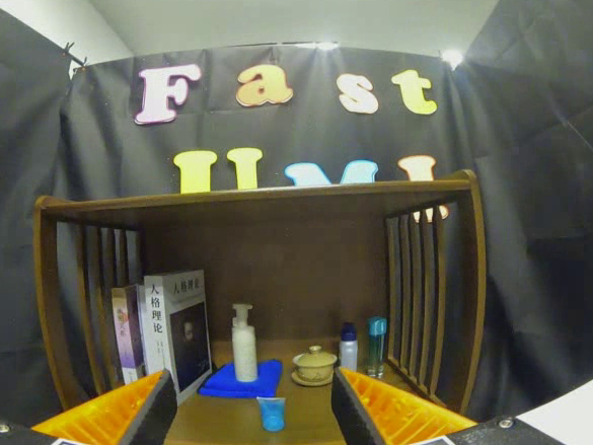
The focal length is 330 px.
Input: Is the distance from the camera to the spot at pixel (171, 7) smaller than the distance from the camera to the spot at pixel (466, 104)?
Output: No
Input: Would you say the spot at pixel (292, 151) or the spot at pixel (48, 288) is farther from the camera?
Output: spot at pixel (292, 151)
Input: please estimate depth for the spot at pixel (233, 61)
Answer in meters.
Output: 1.39
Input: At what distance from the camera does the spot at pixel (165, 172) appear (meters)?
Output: 1.21
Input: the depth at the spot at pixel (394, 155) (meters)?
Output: 1.31
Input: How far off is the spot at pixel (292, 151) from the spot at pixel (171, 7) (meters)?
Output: 2.51
